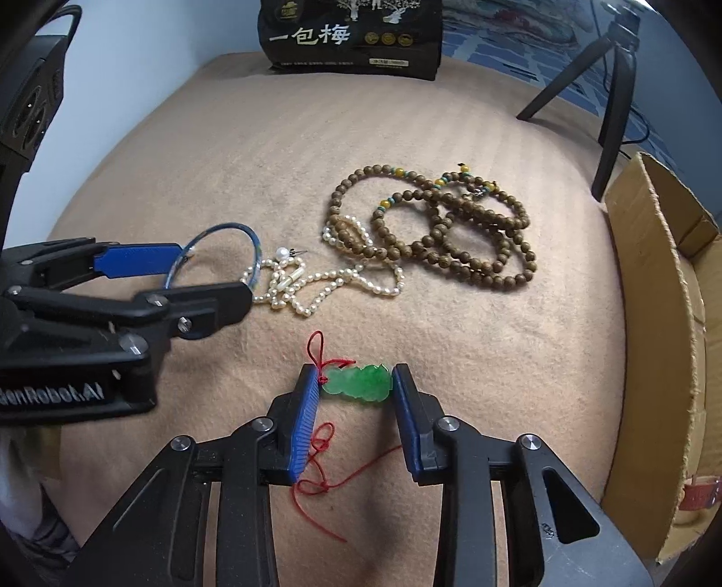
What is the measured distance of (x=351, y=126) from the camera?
0.20m

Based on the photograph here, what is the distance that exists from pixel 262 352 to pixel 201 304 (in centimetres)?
4.9

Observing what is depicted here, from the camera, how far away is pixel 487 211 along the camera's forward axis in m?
0.14

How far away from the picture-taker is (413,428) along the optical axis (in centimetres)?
7.6

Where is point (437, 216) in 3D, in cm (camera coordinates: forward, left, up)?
(15.1, -4.7, 4.9)

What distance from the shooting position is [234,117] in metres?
0.24

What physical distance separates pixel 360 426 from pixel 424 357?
43mm

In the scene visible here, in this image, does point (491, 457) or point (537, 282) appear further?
point (537, 282)

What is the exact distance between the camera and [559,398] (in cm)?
10.6

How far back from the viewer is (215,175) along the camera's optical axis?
0.20 meters

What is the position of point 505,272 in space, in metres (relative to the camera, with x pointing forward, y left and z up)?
(0.137, -0.083, 0.015)

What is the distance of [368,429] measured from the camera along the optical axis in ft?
0.37

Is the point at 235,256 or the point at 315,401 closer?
the point at 315,401

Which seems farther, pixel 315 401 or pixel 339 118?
pixel 339 118

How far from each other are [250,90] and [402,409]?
39.0cm

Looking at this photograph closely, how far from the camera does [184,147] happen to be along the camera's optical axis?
227 millimetres

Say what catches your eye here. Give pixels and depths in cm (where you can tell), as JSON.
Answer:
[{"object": "red cord", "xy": [324, 486]}, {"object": "black snack bag", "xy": [352, 35]}, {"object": "green jade pendant", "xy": [358, 384], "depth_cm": 11.8}, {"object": "pearl necklace", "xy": [315, 284]}, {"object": "cardboard box", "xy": [654, 316]}, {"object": "black tripod", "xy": [620, 101]}]

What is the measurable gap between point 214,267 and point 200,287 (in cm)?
7.2
